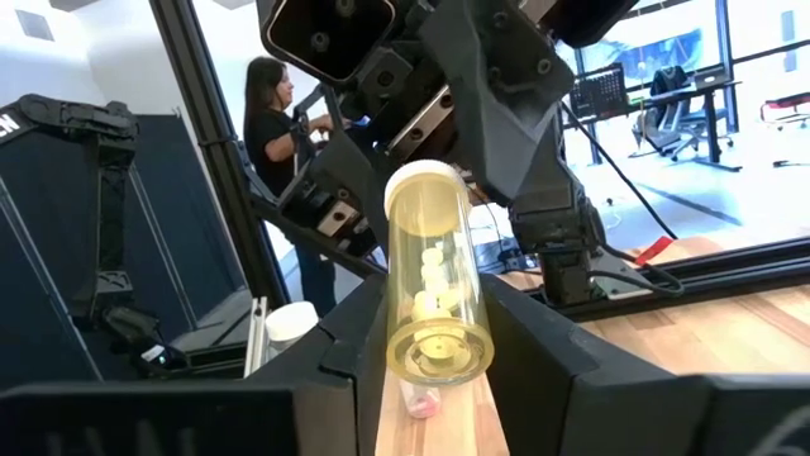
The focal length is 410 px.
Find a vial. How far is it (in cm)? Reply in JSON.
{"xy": [439, 352], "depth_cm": 8.6}
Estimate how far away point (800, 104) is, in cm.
354.0
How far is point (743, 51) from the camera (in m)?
3.69
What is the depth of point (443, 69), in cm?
14.2
